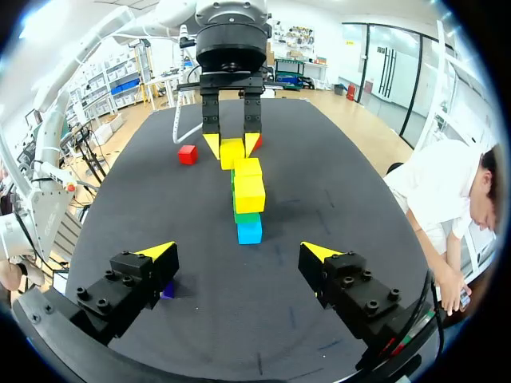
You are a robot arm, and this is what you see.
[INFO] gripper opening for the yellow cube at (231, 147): 0.032 metres
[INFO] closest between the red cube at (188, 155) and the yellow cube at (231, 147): the yellow cube
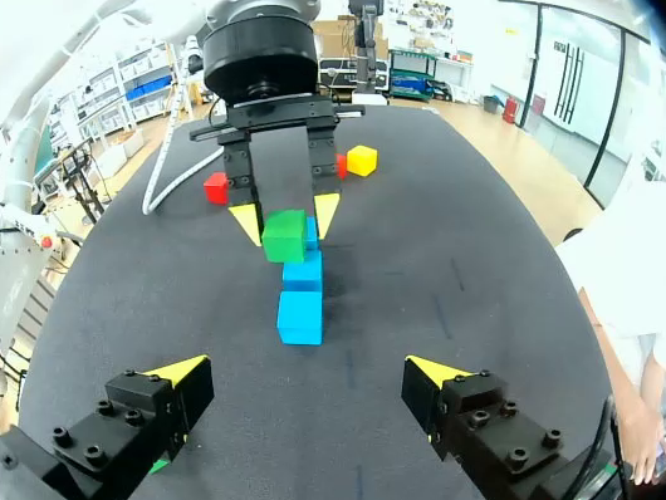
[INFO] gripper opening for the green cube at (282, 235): 0.031 metres
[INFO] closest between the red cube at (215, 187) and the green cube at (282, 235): the green cube
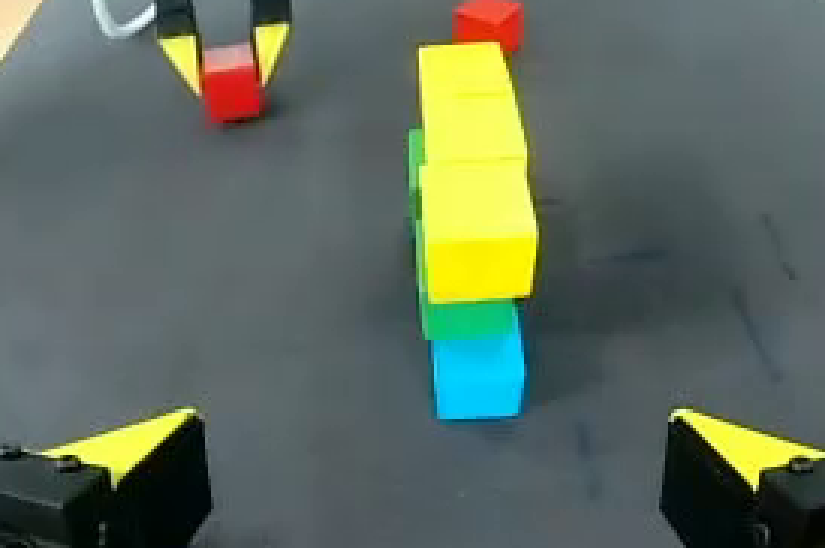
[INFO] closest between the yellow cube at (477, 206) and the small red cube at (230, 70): the yellow cube
